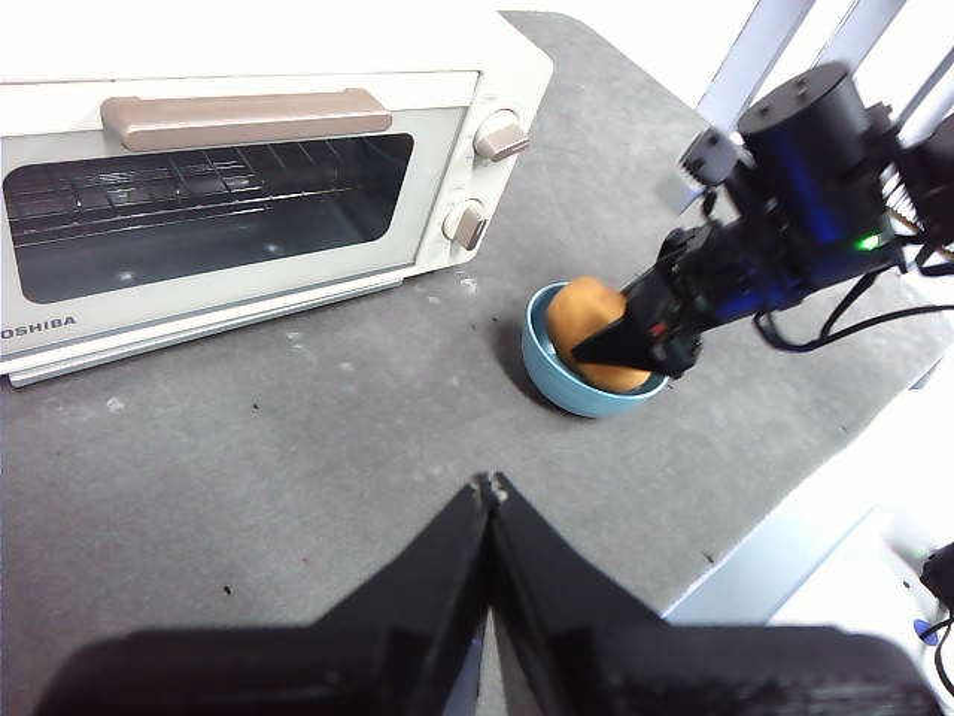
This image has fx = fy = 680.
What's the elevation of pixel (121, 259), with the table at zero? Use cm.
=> 9.1
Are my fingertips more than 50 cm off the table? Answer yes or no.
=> No
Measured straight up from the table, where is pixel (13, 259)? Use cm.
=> 10.4
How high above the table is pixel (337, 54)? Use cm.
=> 20.5
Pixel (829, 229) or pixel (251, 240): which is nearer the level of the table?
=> pixel (251, 240)
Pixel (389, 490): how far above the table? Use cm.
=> 0.0
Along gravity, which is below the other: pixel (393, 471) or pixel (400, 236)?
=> pixel (393, 471)
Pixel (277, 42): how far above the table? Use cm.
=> 20.5
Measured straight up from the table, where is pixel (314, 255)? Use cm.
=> 6.2
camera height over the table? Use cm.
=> 37.5
